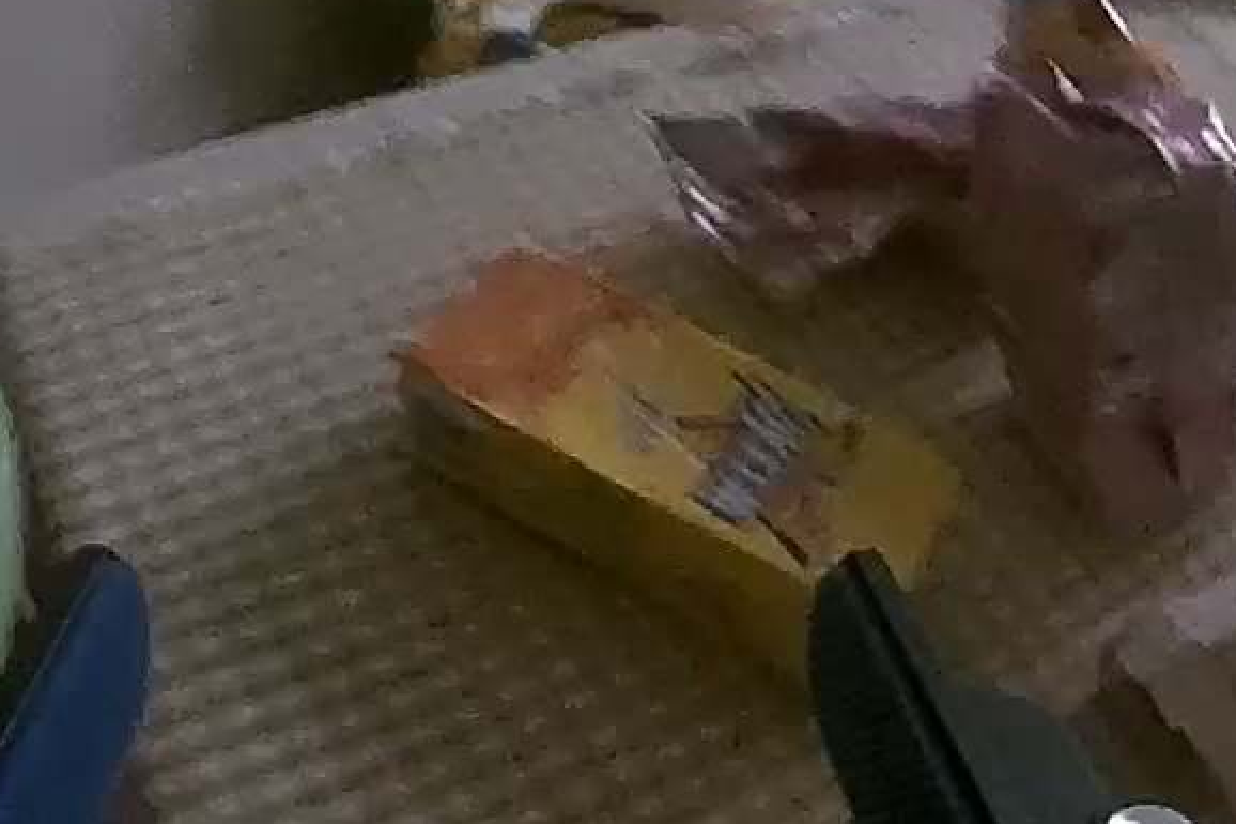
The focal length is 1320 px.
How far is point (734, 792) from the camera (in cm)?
27.8
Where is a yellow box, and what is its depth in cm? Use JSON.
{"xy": [651, 446], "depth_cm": 30.4}
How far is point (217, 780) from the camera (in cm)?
27.4
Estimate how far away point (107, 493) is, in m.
0.327
